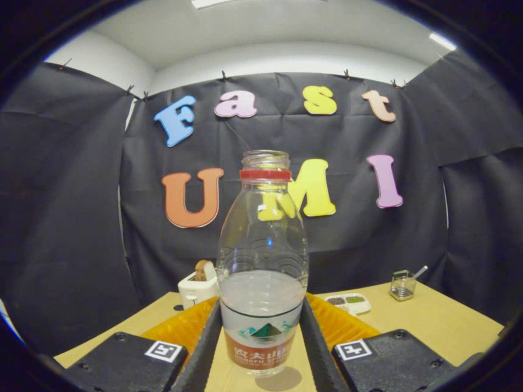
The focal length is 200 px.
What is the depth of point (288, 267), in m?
0.102
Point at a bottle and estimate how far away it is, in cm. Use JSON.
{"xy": [262, 243], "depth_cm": 10.0}
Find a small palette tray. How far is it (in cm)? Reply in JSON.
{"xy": [352, 301], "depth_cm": 60.9}
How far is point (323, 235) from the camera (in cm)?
84.2
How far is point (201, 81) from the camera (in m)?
0.963
